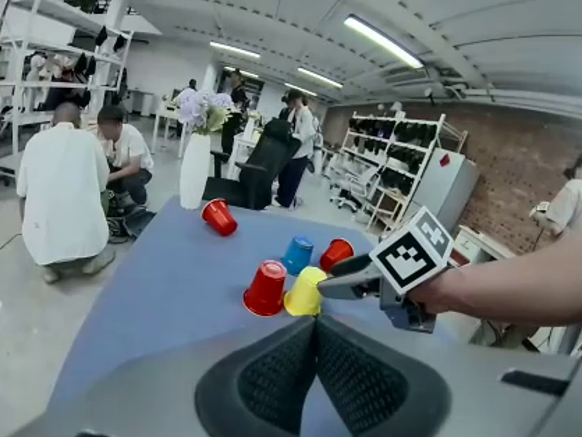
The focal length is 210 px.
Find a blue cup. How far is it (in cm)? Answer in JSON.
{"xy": [297, 258], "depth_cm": 45.4}
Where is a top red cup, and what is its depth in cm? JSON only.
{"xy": [340, 248], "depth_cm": 53.3}
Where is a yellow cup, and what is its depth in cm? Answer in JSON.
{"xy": [304, 301], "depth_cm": 35.3}
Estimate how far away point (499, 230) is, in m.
2.14
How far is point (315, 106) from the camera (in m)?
6.08
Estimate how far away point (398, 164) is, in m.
3.26
